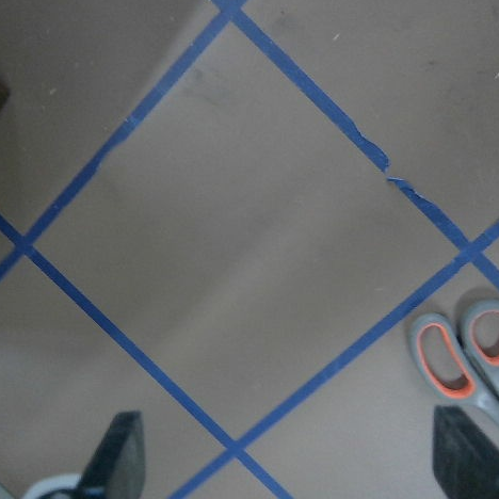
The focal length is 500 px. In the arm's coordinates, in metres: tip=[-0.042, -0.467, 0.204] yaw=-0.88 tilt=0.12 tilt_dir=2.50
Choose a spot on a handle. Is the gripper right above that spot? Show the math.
Handle: pixel (496, 366)
Spot straight below the gripper: (300, 283)
Error right in the picture ~ 0.138 m
Error up in the picture ~ -0.057 m
Picture right, in the arm's axes = (cos(yaw), sin(yaw)) = (cos(-0.88), sin(-0.88)) = (0.637, -0.771)
Picture up, in the arm's axes = (-sin(yaw), cos(yaw)) = (0.771, 0.637)
Move = error right * picture right + error up * picture up = 0.138 * (0.637, -0.771) + (-0.057) * (0.771, 0.637) = (0.044, -0.143) m
New position = tip + move = (-0.042, -0.467) + (0.044, -0.143) = (0.002, -0.610) m
Distance to move = sqrt(0.044**2 + (-0.143)**2) = 0.150 m
Lined up (within 0.02 m)? 0.150 >= 0.02, so no
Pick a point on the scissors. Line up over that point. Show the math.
Scissors: pixel (484, 386)
Spot straight below the gripper: (300, 283)
Error right in the picture ~ 0.132 m
Error up in the picture ~ -0.074 m
Picture right, in the arm's axes = (cos(yaw), sin(yaw)) = (cos(-0.88), sin(-0.88)) = (0.637, -0.771)
Picture up, in the arm's axes = (-sin(yaw), cos(yaw)) = (0.771, 0.637)
Move = error right * picture right + error up * picture up = 0.132 * (0.637, -0.771) + (-0.074) * (0.771, 0.637) = (0.027, -0.149) m
New position = tip + move = (-0.042, -0.467) + (0.027, -0.149) = (-0.015, -0.616) m
Distance to move = sqrt(0.027**2 + (-0.149)**2) = 0.151 m
Lined up already (within 0.02 m)? 0.151 >= 0.02, so no
